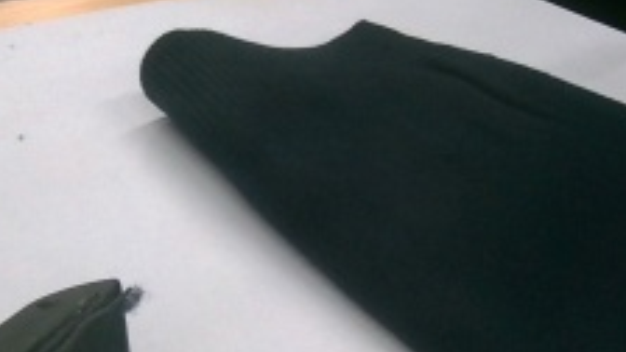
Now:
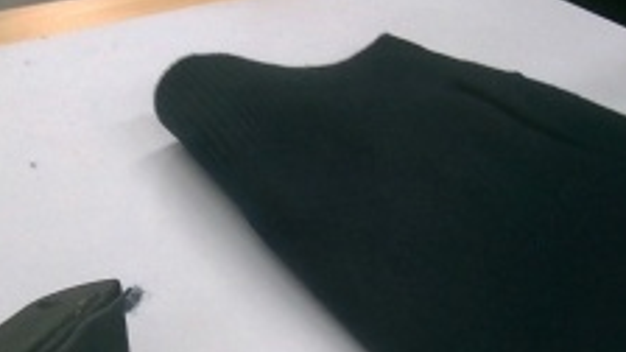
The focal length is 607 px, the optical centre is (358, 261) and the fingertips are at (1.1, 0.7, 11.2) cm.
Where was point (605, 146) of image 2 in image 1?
[576, 118]
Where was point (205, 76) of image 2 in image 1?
[191, 51]
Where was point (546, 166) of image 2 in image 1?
[521, 135]
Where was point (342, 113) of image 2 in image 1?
[323, 87]
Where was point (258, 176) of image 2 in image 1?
[245, 141]
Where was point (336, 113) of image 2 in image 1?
[318, 87]
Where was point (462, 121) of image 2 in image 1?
[439, 96]
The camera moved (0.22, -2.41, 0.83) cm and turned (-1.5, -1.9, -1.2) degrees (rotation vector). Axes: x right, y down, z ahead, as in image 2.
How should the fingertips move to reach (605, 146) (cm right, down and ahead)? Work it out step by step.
In image 1: (576, 118)
Lens distortion: small
Without the rotation = (576, 118) rotated by (1.5, 1.9, 1.2) degrees = (604, 104)
Shift in y = 104 − 146 = -42 px
Pixels from centre = 104 − 261 = -157 px
Depth = (focal length × move down − pixels from centre × move ahead) / shift = (607 × (-2.41) − (-157) × 0.83) / (-42) = (-1462.87 − (-130.31)) / (-42) = -1332.56 / (-42) = 31.7 cm
Right of the camera = (x − centre x) × depth / focal length = (605 − 358) × 31.7 / 607 = 12.9 cm
Down from the camera = (y − centre y) × depth / focal length = (146 − 261) × 31.7 / 607 = -6.0 cm
From the fingertips = (right, down, depth) − fingertips = (12.9, -6.0, 31.7) − (1.1, 0.7, 11.2) = (11.8, -6.7, 20.5) cm
Between the fingers? no
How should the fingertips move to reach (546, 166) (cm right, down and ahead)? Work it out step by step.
In image 1: (521, 135)
Lens distortion: small
Without the rotation = (521, 135) rotated by (1.5, 1.9, 1.2) degrees = (547, 121)
Shift in y = 121 − 166 = -45 px
Pixels from centre = 121 − 261 = -140 px
Depth = (focal length × move down − pixels from centre × move ahead) / shift = (607 × (-2.41) − (-140) × 0.83) / (-45) = (-1462.87 − (-116.2)) / (-45) = -1346.67 / (-45) = 29.9 cm
Right of the camera = (x − centre x) × depth / focal length = (546 − 358) × 29.9 / 607 = 9.3 cm
Down from the camera = (y − centre y) × depth / focal length = (166 − 261) × 29.9 / 607 = -4.7 cm
From the fingertips = (right, down, depth) − fingertips = (9.3, -4.7, 29.9) − (1.1, 0.7, 11.2) = (8.2, -5.4, 18.7) cm
Between the fingers? no
